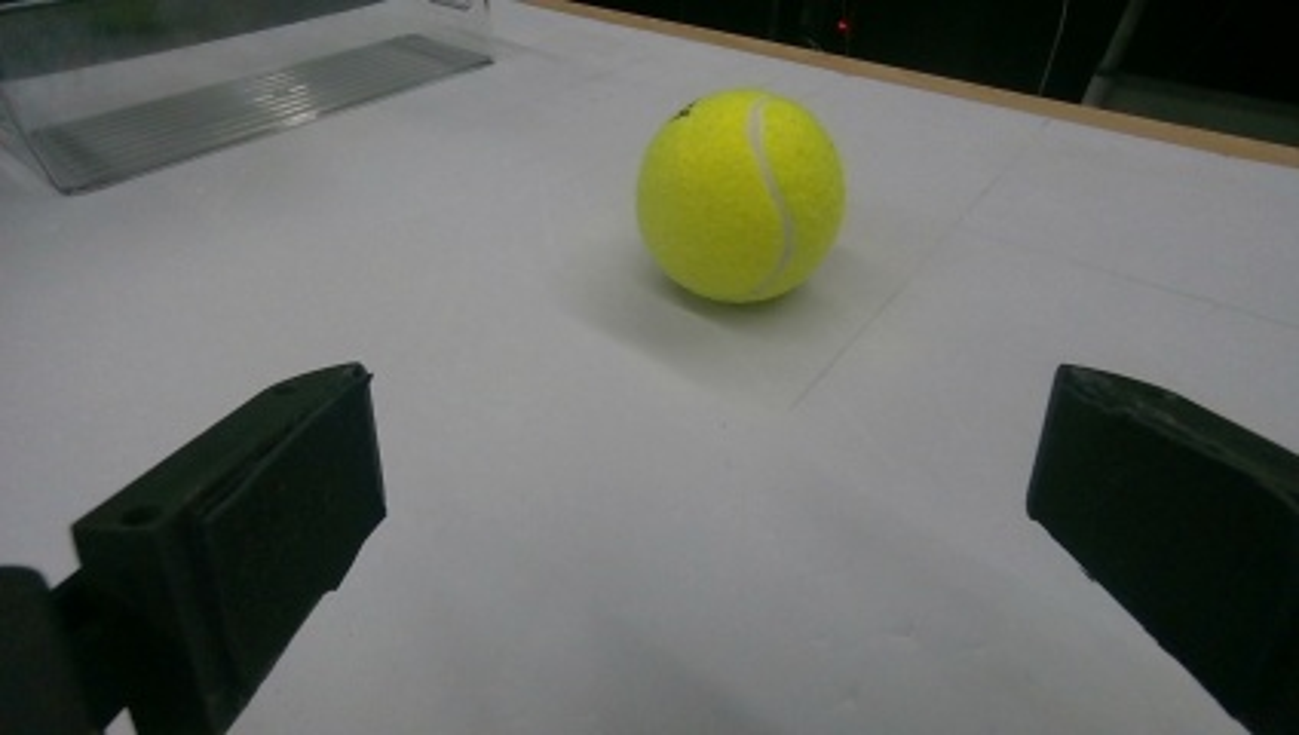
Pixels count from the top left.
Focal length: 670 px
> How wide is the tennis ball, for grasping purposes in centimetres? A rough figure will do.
6
